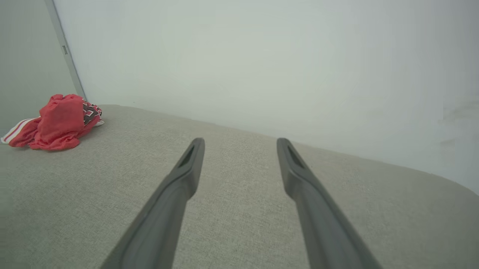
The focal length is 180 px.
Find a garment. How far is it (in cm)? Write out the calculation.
Location: (50, 132)
Edges: (39, 111), (69, 148)
Apparent span = √((69 − 39)² + (148 − 111)²) = 48 px
Actual span ≈ 9.3 cm
Distance = focal length × actual span ÷ apparent span = 180 × 9.3 ÷ 48 = 34.9 cm
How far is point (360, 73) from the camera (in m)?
0.48
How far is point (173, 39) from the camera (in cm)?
61.3
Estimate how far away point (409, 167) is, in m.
0.53
